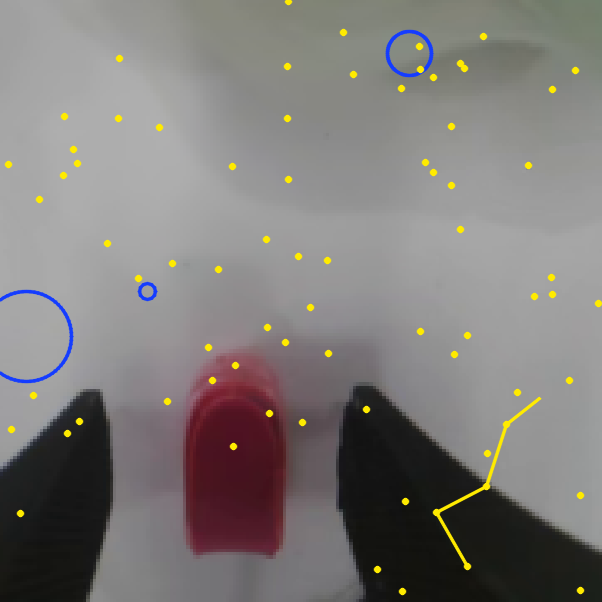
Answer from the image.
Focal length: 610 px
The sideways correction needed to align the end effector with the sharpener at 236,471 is 0.3 centimetres to the right.
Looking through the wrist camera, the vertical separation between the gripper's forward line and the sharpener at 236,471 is 0.7 centimetres down.
